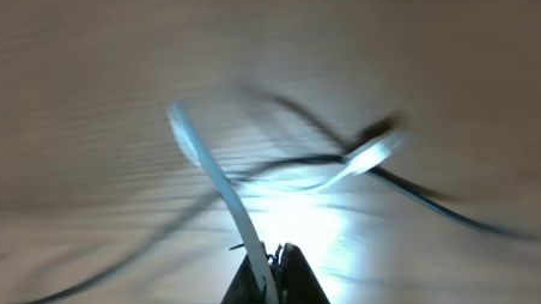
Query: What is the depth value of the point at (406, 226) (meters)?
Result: Around 0.232 m
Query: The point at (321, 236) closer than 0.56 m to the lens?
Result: Yep
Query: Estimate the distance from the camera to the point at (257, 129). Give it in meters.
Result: Around 0.224 m
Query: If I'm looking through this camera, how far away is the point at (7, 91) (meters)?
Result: Around 0.239 m
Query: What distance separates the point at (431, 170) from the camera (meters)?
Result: Around 0.217 m
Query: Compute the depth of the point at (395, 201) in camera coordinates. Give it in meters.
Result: Around 0.227 m
